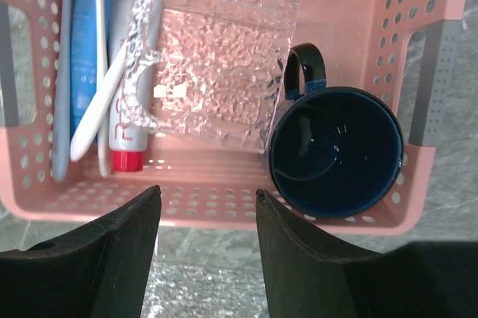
Question: What's the left-right separation from the fingertips to the toothbrush at (60, 128) in centimeters? Answer in JSON. Count right as positive.
Answer: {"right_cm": -12.2}

Question: which one closer to gripper, the dark blue mug or the basket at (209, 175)? Answer in JSON.
Answer: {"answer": "basket"}

Question: What distance along the pointing axis separates the jaws from the toothbrush at (60, 128) in centimeters? Answer in JSON.
Answer: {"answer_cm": 8.6}

